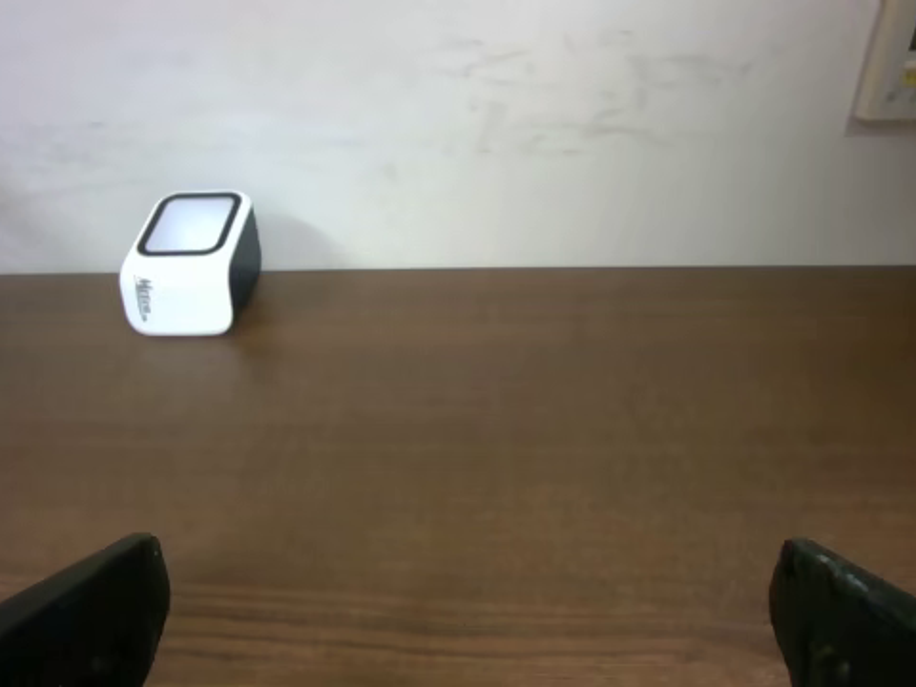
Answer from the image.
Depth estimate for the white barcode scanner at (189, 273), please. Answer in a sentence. Looking through the camera, the white barcode scanner at (189, 273) is about 49.1 cm away.
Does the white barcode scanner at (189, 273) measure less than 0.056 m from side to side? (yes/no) No.
